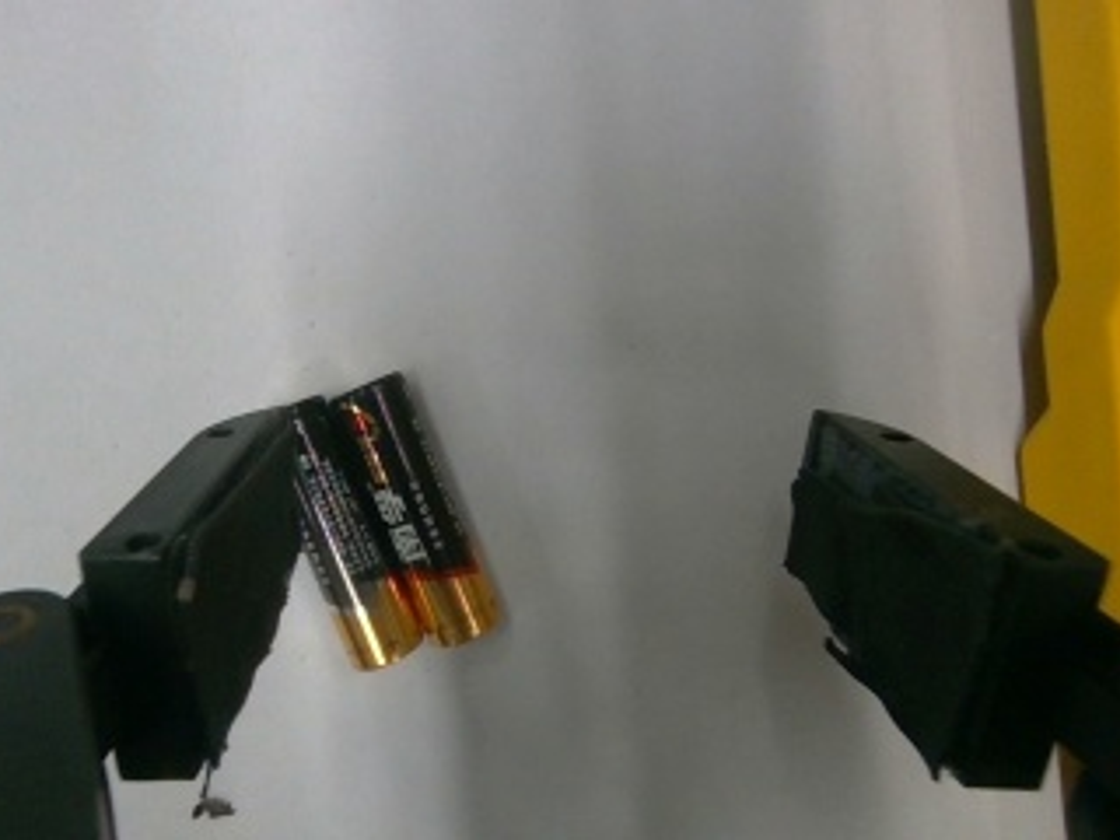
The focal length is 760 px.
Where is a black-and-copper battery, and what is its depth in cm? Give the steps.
Pixel: (414, 512)
Endpoints: (362, 385), (471, 640)
Span in pixels = √((471 - 362)² + (640 - 385)²) = 277 px
True span ≈ 4.9 cm
Distance from the camera = focal length · true span / span in pixels = 760 · 4.9 / 277 = 13.4 cm
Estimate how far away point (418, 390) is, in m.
0.146
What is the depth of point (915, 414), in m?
0.158
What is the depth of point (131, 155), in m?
0.138
